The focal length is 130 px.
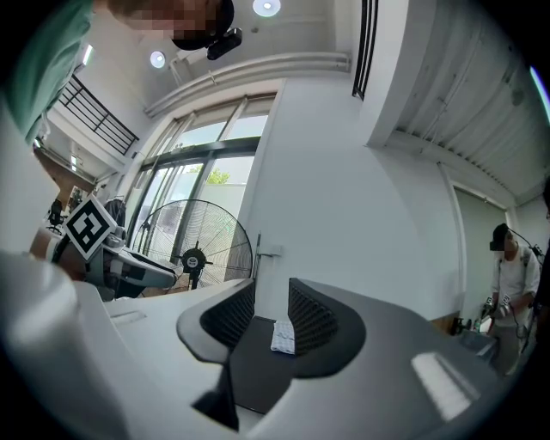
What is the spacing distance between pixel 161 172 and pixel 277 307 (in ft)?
9.612

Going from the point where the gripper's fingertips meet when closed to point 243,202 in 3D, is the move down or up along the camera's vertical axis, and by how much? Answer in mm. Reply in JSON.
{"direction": "up", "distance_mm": 173}

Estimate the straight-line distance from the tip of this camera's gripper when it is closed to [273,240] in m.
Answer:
0.859

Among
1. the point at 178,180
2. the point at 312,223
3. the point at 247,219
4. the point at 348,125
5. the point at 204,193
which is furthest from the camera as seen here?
the point at 178,180

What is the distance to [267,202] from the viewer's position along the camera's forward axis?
1.062 metres

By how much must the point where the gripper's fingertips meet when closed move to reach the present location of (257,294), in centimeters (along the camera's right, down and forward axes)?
(-10.4, 50.8, 74.1)

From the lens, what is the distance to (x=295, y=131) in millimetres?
1267

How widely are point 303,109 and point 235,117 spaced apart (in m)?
1.411

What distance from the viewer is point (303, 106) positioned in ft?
4.642

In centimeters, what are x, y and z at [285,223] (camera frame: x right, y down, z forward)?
(9.7, 5.8, 97.7)

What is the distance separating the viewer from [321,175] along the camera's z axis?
3.423ft

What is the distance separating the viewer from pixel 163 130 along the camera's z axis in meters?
2.650

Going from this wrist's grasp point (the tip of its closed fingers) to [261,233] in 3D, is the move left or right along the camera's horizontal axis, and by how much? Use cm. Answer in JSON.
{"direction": "left", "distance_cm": 7.9}

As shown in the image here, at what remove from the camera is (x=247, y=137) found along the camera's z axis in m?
1.677

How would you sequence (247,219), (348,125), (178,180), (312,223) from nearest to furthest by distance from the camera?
1. (312,223)
2. (247,219)
3. (348,125)
4. (178,180)

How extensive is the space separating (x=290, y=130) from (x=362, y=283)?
158.2 centimetres

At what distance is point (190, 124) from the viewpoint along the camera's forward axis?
2551 mm

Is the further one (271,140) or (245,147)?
(245,147)

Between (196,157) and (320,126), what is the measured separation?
1881mm

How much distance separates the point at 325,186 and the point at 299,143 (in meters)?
0.562

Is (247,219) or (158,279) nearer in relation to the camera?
(158,279)

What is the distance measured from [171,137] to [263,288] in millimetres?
3702

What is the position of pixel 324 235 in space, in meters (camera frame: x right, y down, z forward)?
(0.371, 0.136, 0.895)

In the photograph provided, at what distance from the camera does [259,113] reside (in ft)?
6.687

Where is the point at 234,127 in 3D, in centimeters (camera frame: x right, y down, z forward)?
(-69.5, -159.6, 202.5)

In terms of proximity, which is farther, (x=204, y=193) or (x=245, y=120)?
(x=245, y=120)

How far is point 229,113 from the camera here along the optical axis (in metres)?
2.275
